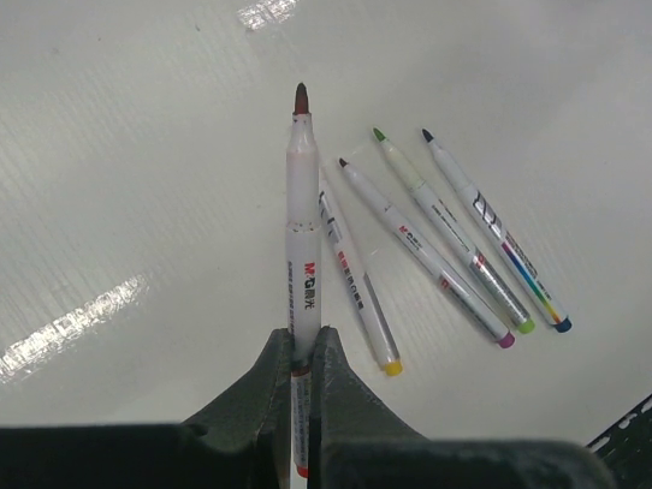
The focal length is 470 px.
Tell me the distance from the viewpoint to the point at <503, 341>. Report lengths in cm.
It's roughly 24.4 centimetres from the lens.
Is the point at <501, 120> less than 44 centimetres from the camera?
Yes
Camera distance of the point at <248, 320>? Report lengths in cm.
Estimated at 22.0 centimetres.
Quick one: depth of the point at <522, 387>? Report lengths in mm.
The point at <522, 387> sits about 254 millimetres away.
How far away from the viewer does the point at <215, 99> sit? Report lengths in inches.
Looks like 8.5 inches.
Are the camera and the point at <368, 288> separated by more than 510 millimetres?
No
